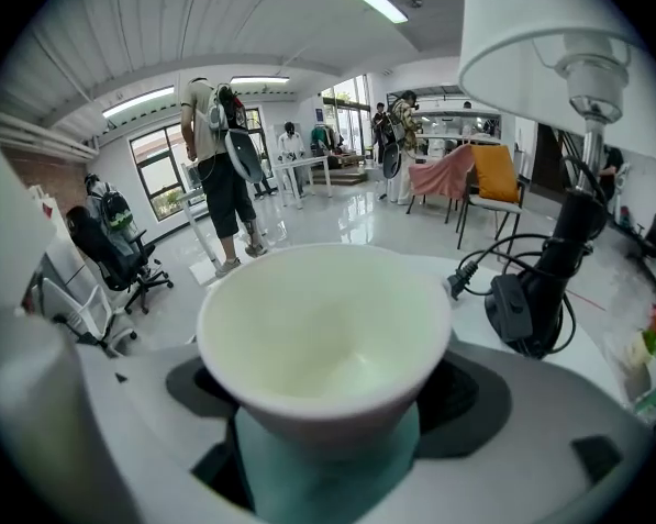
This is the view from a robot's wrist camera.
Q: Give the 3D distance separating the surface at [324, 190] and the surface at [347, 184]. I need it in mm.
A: Roughly 598 mm in a straight line.
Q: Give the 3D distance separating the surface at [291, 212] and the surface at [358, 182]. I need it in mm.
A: Roughly 1989 mm in a straight line.
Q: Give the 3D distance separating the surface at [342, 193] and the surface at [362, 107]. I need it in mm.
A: Roughly 4367 mm in a straight line.
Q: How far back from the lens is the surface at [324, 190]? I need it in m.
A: About 3.466 m from the camera.
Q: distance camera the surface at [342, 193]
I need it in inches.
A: Roughly 119.4 in.
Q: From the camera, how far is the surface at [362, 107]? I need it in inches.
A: The camera is 173.0 in from the surface at [362, 107].
